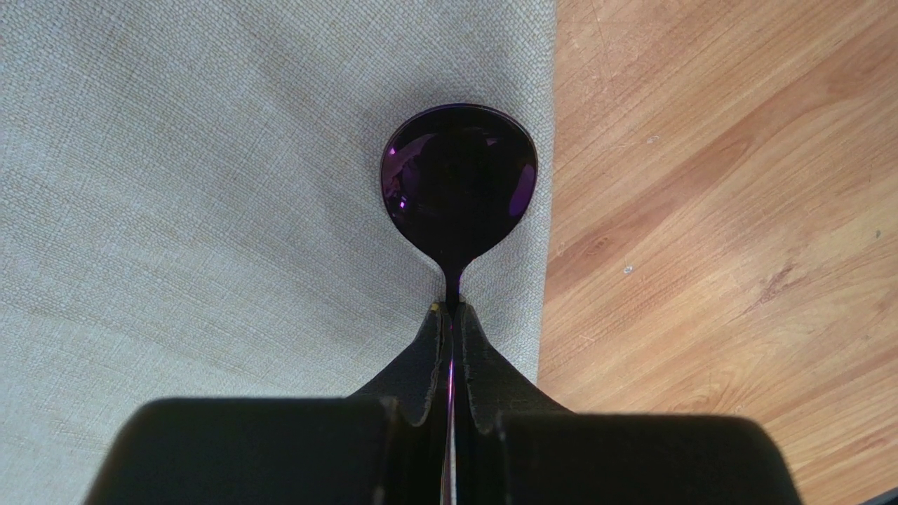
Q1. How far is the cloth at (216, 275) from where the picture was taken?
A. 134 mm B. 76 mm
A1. A.

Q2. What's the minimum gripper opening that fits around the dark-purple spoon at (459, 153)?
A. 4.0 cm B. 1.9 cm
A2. A.

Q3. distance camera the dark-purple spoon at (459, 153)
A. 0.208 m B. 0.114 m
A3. B.

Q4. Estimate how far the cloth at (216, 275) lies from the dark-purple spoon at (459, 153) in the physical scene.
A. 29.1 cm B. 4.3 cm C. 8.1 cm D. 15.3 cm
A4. C.

